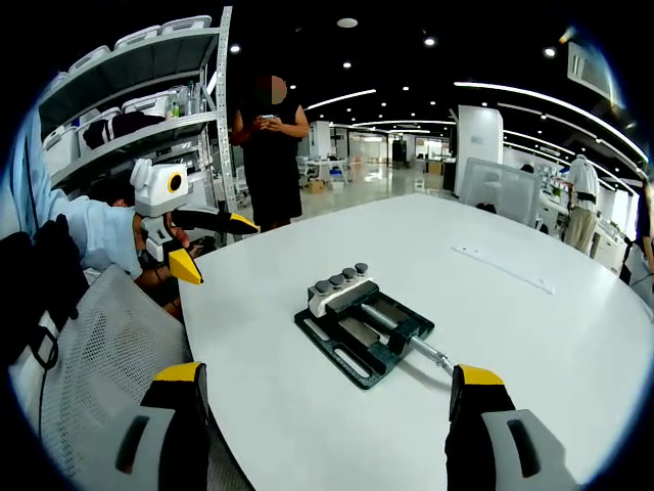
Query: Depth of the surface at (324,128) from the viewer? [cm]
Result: 504.5 cm.
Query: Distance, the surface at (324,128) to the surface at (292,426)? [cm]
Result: 615.2 cm.
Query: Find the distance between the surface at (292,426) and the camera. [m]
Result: 0.162 m.
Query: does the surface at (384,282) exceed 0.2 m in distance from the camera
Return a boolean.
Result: True
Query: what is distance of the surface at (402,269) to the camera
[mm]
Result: 410 mm.
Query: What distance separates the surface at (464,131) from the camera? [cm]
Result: 399.2 cm.
